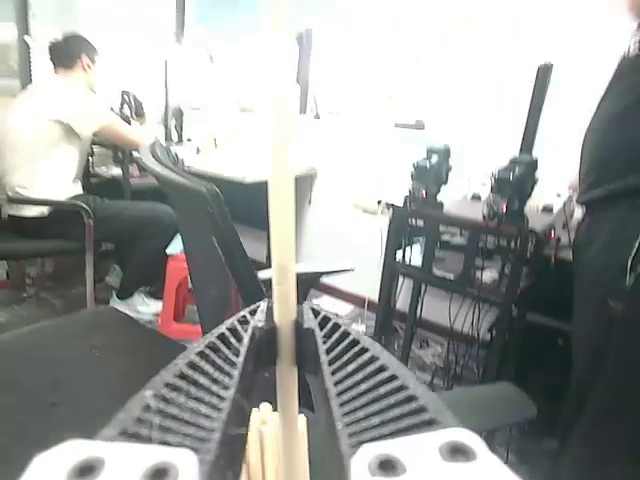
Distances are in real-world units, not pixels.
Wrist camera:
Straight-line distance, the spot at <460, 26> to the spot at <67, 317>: six feet.
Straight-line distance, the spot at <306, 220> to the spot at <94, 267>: three feet.
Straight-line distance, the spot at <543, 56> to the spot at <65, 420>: six feet.
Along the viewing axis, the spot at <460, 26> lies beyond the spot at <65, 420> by four feet.
